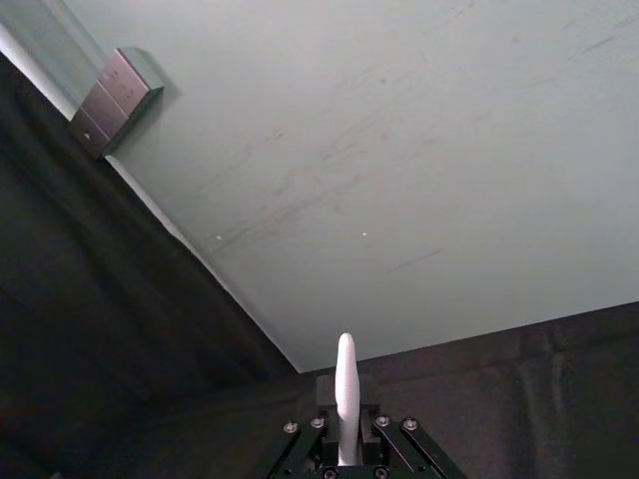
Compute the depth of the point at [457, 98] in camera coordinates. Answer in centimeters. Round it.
~57 centimeters

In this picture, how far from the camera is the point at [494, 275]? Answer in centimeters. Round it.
~69 centimeters

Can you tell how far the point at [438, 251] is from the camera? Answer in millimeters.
~710 millimeters

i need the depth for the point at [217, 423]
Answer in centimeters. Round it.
~57 centimeters

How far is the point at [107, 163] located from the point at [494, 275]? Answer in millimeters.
~848 millimeters

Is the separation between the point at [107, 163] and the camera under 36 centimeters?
No

